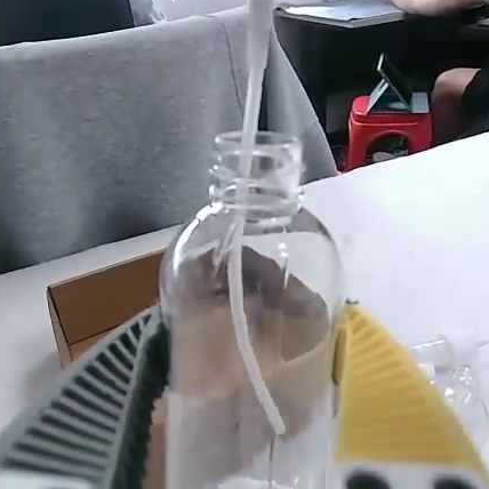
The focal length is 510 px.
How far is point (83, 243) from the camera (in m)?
0.49
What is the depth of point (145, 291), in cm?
38.2
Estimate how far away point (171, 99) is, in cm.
47.5
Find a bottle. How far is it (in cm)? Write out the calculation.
Pixel: (223, 443)
Edges: (162, 310), (339, 310)
Apparent size = 339 - 162 = 177 px
Physical size ~ 3.9 cm
Distance from the camera = focal length * physical size / apparent size = 510 * 3.9 / 177 = 11.2 cm
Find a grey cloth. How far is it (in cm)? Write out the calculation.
Pixel: (8, 158)
Edges: (41, 43), (70, 252)
Apparent size = sqrt((70 - 41)**2 + (252 - 43)**2) = 211 px
Physical size ~ 18.8 cm
Distance from the camera = focal length * physical size / apparent size = 510 * 18.8 / 211 = 45.4 cm
